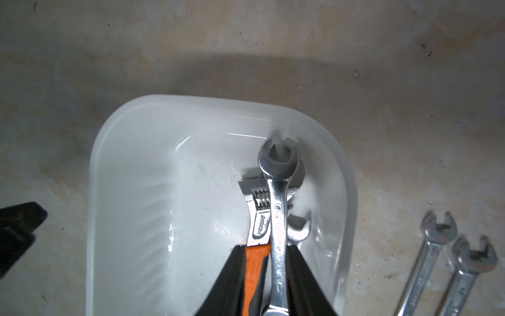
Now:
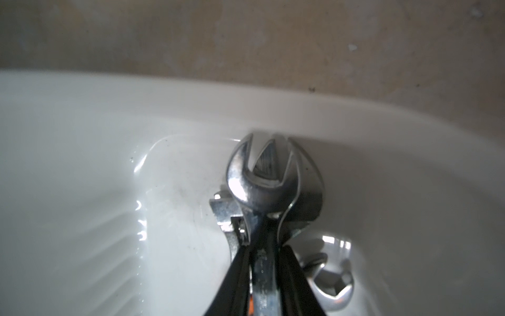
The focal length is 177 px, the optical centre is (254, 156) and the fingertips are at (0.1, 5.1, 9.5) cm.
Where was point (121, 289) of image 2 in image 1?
[156, 237]
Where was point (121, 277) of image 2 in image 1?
[157, 228]
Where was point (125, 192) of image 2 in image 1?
[165, 169]
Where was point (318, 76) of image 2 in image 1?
[285, 102]
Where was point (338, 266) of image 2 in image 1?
[302, 212]
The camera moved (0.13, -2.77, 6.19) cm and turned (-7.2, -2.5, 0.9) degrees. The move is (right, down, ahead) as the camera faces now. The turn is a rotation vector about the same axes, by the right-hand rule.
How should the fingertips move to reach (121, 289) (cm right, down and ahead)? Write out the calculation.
Same point in image 1: (156, 237)
Lens distortion: small
Without the rotation = (156, 237) rotated by (7.2, 2.5, -0.9) degrees = (171, 211)
Shift in y = 211 - 289 = -78 px
Pixels from centre = 211 - 156 = 55 px
Depth = (focal length × move down - pixels from centre × move ahead) / shift = (177 × (-2.77) - 55 × 6.19) / (-78) = (-490.29 - 340.45) / (-78) = -830.74 / (-78) = 10.7 cm
Right of the camera ≈ -8.1 cm
Down from the camera ≈ 7.6 cm
Offset = (right, down, depth) - fingertips = (-8.1, 7.6, 10.7) - (0.1, 5.1, 9.5) = (-8.2, 2.5, 1.2) cm
If I closed now, would that point be between the fingertips? no
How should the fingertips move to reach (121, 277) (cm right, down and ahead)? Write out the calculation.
Same point in image 1: (157, 228)
Lens distortion: small
Without the rotation = (157, 228) rotated by (7.2, 2.5, -0.9) degrees = (171, 203)
Shift in y = 203 - 277 = -74 px
Pixels from centre = 203 - 156 = 47 px
Depth = (focal length × move down - pixels from centre × move ahead) / shift = (177 × (-2.77) - 47 × 6.19) / (-74) = (-490.29 - 290.93) / (-74) = -781.22 / (-74) = 10.6 cm
Right of the camera ≈ -8.0 cm
Down from the camera ≈ 6.8 cm
Offset = (right, down, depth) - fingertips = (-8.0, 6.8, 10.6) - (0.1, 5.1, 9.5) = (-8.1, 1.7, 1.1) cm
If I closed now, would that point be between the fingertips? no
